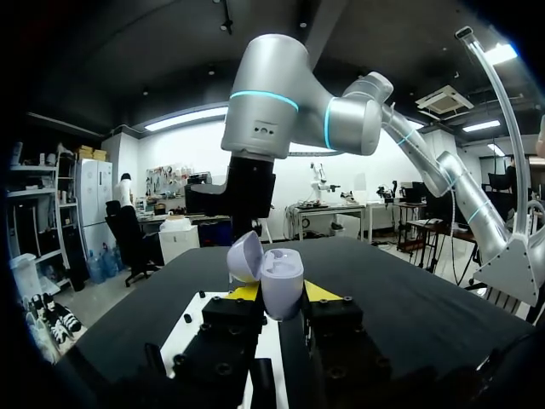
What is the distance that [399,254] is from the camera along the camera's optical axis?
232.5 cm

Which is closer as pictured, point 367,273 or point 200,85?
point 367,273

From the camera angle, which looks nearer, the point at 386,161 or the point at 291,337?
the point at 291,337

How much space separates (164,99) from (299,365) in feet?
12.867

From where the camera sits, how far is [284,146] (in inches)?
8.60

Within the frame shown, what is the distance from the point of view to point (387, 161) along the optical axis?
320.9 cm

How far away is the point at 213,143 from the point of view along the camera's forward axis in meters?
2.957

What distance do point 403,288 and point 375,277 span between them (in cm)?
7.8

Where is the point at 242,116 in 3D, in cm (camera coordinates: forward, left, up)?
(18.6, 5.1, 11.7)

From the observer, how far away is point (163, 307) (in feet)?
0.822

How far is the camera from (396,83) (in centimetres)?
233.0

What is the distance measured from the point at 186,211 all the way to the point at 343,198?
2418 millimetres

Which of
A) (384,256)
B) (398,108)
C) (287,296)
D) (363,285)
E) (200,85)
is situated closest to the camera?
(287,296)

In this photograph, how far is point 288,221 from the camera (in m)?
2.980

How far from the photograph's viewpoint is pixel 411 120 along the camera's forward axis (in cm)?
279.1

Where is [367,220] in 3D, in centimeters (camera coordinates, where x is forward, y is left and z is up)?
(300.7, -148.6, -10.1)

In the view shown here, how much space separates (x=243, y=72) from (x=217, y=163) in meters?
3.120
